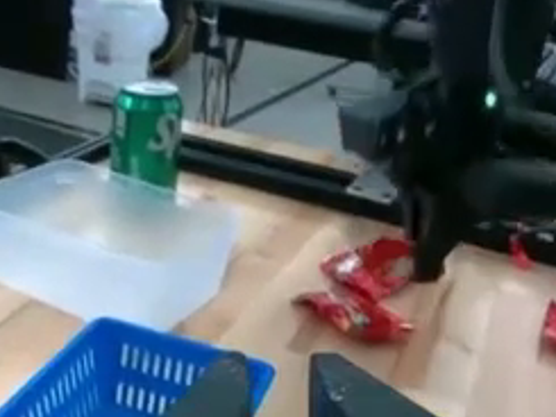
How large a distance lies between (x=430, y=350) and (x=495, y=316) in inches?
3.70

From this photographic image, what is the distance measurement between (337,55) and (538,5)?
724mm

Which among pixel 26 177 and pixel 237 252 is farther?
pixel 237 252

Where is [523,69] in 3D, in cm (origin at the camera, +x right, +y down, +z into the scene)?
(14.8, -8.4, 46.9)

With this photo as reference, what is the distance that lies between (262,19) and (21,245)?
74.5 centimetres

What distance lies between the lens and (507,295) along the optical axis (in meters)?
0.660

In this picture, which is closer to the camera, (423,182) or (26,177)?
(423,182)

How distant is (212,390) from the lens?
0.089 meters

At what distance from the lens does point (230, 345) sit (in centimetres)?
52.4

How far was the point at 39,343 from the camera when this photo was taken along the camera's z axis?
19.40 inches

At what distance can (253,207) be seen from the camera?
2.517 ft

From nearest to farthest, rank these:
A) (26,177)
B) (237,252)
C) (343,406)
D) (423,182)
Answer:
1. (343,406)
2. (423,182)
3. (26,177)
4. (237,252)

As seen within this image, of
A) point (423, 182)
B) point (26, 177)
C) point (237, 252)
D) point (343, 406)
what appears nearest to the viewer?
point (343, 406)

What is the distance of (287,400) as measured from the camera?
474 mm

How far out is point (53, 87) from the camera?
436.3 centimetres

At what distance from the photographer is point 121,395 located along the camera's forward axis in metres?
0.432

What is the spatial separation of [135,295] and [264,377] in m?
0.133

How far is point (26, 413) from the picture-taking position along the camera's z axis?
35.8 cm

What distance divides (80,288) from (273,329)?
0.481 ft

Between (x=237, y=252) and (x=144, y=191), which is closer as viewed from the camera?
(x=144, y=191)

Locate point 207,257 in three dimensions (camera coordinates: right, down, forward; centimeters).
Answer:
(-5.3, 3.7, 54.2)

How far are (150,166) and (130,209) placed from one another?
0.063m

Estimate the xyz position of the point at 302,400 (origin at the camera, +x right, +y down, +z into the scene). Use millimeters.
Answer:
(15, 126, 477)
